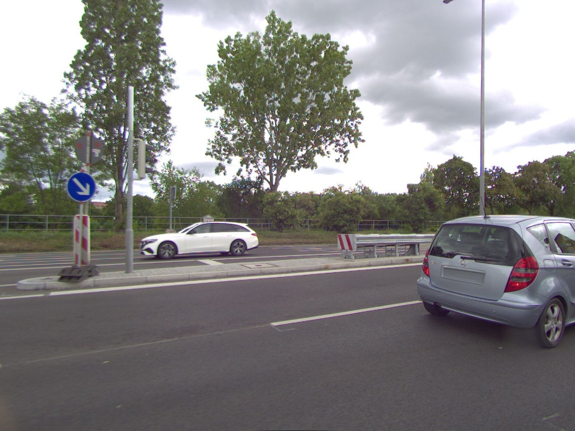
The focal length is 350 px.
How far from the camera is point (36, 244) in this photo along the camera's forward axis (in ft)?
68.3

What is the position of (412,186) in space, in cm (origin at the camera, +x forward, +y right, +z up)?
(3764, 1340, 298)

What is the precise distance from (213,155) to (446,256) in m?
33.7

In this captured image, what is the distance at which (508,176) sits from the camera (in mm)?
52036

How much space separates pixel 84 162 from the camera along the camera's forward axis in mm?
29851

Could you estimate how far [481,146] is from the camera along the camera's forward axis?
14.8 meters

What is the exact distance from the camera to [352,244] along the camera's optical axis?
36.8 feet

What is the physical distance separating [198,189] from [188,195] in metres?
1.38

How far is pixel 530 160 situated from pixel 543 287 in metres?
65.5

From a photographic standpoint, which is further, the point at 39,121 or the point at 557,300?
the point at 39,121

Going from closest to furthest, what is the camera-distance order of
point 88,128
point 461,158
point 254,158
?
point 88,128 < point 254,158 < point 461,158

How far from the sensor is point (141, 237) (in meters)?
24.0

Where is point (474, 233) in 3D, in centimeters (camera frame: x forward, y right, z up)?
(390, 210, -19)

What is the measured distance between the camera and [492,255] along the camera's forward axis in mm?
3843

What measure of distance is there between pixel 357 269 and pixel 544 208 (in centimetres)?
7261

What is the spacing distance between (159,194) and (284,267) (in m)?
30.7

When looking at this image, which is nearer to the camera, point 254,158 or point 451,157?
point 254,158

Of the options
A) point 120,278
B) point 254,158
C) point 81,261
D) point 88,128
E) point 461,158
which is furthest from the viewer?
point 461,158

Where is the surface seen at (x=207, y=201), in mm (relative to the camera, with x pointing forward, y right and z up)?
(38500, -8581, 1475)

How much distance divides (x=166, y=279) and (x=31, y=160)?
2574 centimetres

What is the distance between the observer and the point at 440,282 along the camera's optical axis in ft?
13.4

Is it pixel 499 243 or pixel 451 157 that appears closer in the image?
pixel 499 243

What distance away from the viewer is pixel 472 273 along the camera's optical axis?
3699 millimetres
